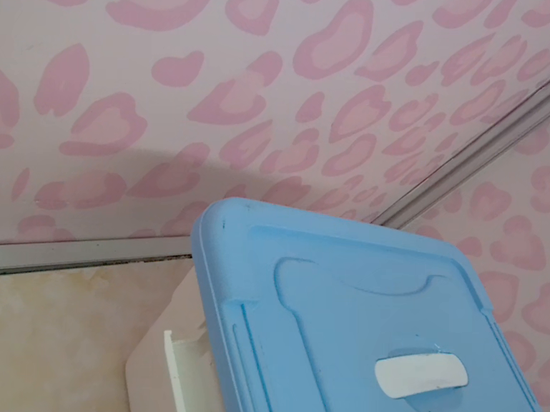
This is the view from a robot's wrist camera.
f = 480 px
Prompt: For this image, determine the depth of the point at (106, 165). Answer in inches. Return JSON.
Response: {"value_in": 15.1}

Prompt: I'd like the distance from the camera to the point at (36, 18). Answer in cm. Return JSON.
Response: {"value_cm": 26.3}

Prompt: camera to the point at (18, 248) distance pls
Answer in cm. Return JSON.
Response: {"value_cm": 39.8}

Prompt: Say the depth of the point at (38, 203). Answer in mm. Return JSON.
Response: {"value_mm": 380}

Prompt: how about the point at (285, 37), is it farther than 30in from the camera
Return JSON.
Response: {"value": false}

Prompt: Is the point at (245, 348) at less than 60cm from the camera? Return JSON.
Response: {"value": true}

